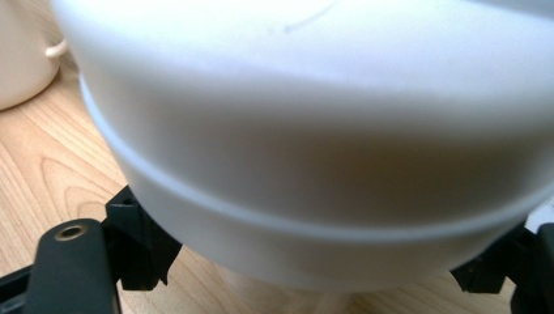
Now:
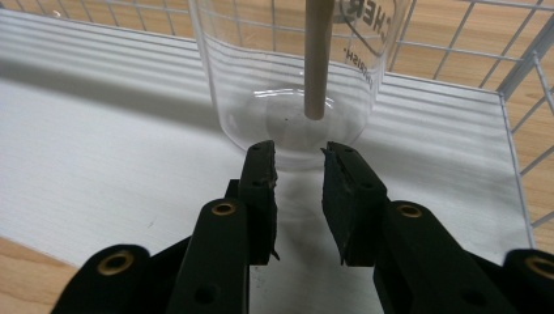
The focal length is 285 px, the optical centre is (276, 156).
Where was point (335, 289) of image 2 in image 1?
out of view
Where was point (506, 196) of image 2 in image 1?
out of view
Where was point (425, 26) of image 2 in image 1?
out of view
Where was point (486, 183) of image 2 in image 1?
out of view
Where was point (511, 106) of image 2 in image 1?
out of view
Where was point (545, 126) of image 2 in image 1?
out of view
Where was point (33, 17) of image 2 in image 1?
out of view
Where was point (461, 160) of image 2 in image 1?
out of view
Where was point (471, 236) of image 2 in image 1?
out of view
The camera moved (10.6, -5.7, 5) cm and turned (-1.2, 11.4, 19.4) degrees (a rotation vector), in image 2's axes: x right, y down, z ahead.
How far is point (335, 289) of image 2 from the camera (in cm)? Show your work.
In image 1: out of view, so can't triangulate
Depth ≈ 9.8 cm
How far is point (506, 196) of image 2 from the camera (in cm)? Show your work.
In image 1: out of view, so can't triangulate
Depth ≈ 11.8 cm
